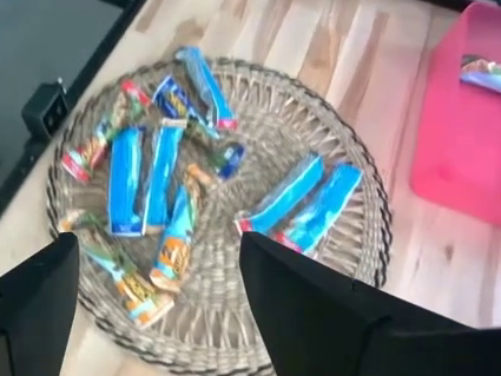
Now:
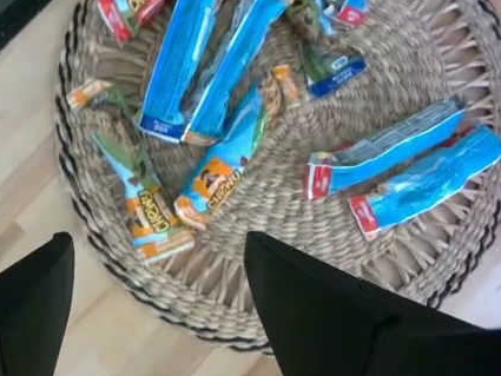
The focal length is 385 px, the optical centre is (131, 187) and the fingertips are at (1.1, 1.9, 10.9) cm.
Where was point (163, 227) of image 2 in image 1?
[147, 296]
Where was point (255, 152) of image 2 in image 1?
[195, 225]
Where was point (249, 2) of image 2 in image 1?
[158, 135]
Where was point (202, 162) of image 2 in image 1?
[160, 242]
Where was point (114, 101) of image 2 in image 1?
[90, 221]
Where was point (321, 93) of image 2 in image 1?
[227, 175]
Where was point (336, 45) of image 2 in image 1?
[222, 143]
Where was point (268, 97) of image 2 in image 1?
[189, 187]
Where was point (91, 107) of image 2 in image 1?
[75, 228]
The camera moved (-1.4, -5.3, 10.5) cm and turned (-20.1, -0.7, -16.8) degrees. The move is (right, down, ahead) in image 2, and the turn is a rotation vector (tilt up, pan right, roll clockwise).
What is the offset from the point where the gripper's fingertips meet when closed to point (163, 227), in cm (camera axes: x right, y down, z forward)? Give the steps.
Match in image 1: (147, 296)
Lens distortion: small
Without the rotation = (147, 296) rotated by (20.1, 0.7, 16.8) degrees = (139, 161)
Disparity in y = 161 - 227 = -66 px
Pixels from centre = 161 - 187 = -26 px
Depth = (focal length * move down - pixels from centre * move ahead) / disparity = (385 * (-5.3) - (-26) * 10.5) / (-66) = (-2040.5 - (-273)) / (-66) = -1767.5 / (-66) = 26.8 cm
Right of the camera = (x - centre x) * depth / focal length = (163 - 131) * 26.8 / 385 = 2.2 cm
Down from the camera = (y - centre y) * depth / focal length = (227 - 187) * 26.8 / 385 = 2.8 cm
Offset = (right, down, depth) - fingertips = (2.2, 2.8, 26.8) - (1.1, 1.9, 10.9) = (1.1, 0.9, 15.9) cm
Would closing now pinch that exact spot? no
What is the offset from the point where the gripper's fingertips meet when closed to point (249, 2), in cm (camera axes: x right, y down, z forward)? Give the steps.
Match in image 1: (158, 135)
Lens distortion: small
Without the rotation = (158, 135) rotated by (20.1, 0.7, 16.8) degrees = (203, -1)
Disparity in x = 203 - 249 = -46 px
Pixels from centre = 203 - 131 = 72 px
Depth = (focal length * move right - pixels from centre * move ahead) / disparity = (385 * (-1.4) - 72 * 10.5) / (-46) = (-539 - 756) / (-46) = -1295 / (-46) = 28.2 cm
Right of the camera = (x - centre x) * depth / focal length = (249 - 131) * 28.2 / 385 = 8.6 cm
Down from the camera = (y - centre y) * depth / focal length = (2 - 187) * 28.2 / 385 = -13.6 cm
Offset = (right, down, depth) - fingertips = (8.6, -13.6, 28.2) - (1.1, 1.9, 10.9) = (7.5, -15.5, 17.3) cm
Would closing now pinch that exact spot? no
